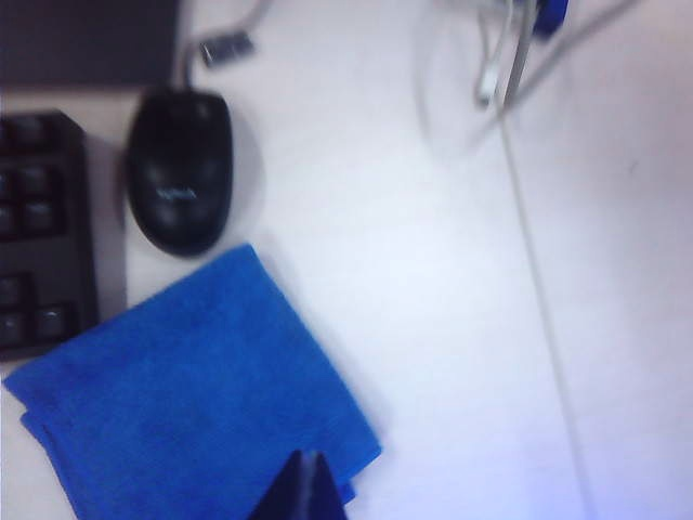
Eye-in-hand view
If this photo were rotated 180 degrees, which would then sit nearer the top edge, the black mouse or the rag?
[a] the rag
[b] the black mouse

a

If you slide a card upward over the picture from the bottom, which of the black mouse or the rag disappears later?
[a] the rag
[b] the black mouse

b

